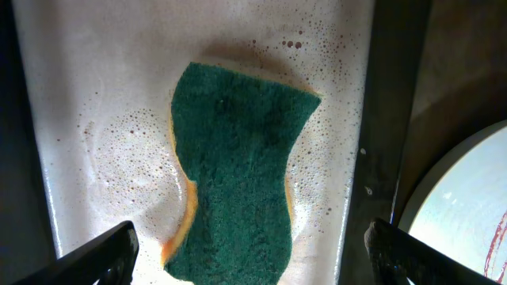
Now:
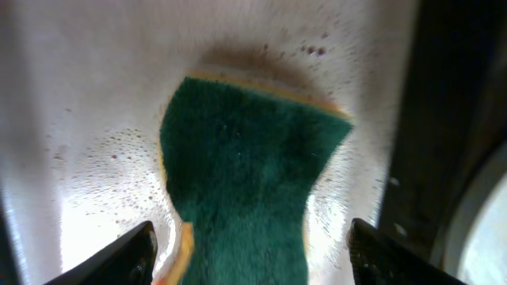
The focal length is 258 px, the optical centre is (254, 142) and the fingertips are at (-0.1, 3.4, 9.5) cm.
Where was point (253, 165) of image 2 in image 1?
[244, 133]
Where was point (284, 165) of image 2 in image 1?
[268, 132]
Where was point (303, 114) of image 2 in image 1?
[281, 90]
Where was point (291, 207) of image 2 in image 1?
[275, 166]
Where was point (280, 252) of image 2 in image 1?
[267, 208]
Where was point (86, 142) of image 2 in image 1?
[110, 119]
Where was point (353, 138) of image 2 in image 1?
[328, 116]
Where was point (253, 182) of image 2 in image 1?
[244, 147]
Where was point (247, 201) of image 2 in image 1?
[239, 163]
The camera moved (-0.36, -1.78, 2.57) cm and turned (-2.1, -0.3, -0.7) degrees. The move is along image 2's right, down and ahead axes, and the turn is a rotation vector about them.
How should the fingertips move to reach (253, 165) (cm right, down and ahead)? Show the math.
Same point in image 1: (244, 133)
Lens distortion: small
Without the rotation = (244, 133) rotated by (2.1, 0.3, 0.7) degrees = (246, 123)
Parallax in y = 123 - 165 = -42 px
Pixels from centre = 123 - 142 = -19 px
Depth = (focal length * move down - pixels from centre * move ahead) / parallax = (258 * (-1.78) - (-19) * 2.57) / (-42) = (-459.24 - (-48.83)) / (-42) = -410.41 / (-42) = 9.8 cm
Right of the camera = (x - centre x) * depth / focal length = (253 - 254) * 9.8 / 258 = 0.0 cm
Down from the camera = (y - centre y) * depth / focal length = (165 - 142) * 9.8 / 258 = 0.9 cm
Offset = (right, down, depth) - fingertips = (0.0, 0.9, 9.8) - (-0.1, 3.4, 9.5) = (0.1, -2.5, 0.3) cm
Between the fingers? no
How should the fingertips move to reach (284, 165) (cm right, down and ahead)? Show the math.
Same point in image 1: (268, 132)
Lens distortion: small
Without the rotation = (268, 132) rotated by (2.1, 0.3, 0.7) degrees = (270, 123)
Parallax in y = 123 - 165 = -42 px
Pixels from centre = 123 - 142 = -19 px
Depth = (focal length * move down - pixels from centre * move ahead) / parallax = (258 * (-1.78) - (-19) * 2.57) / (-42) = (-459.24 - (-48.83)) / (-42) = -410.41 / (-42) = 9.8 cm
Right of the camera = (x - centre x) * depth / focal length = (284 - 254) * 9.8 / 258 = 1.1 cm
Down from the camera = (y - centre y) * depth / focal length = (165 - 142) * 9.8 / 258 = 0.9 cm
Offset = (right, down, depth) - fingertips = (1.1, 0.9, 9.8) - (-0.1, 3.4, 9.5) = (1.2, -2.5, 0.3) cm
Between the fingers? no
